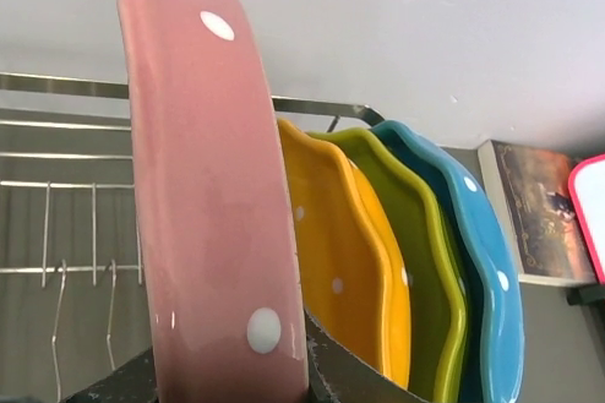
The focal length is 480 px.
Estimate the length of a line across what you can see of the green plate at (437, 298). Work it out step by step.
True size ≈ 12.2 cm
Edge pixels: (360, 129), (459, 383)
Size in pixels = √((459 − 360)² + (383 − 129)²) = 273 px
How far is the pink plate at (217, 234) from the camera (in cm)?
7.9
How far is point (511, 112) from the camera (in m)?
0.45
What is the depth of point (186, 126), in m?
0.08
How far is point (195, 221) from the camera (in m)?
0.07
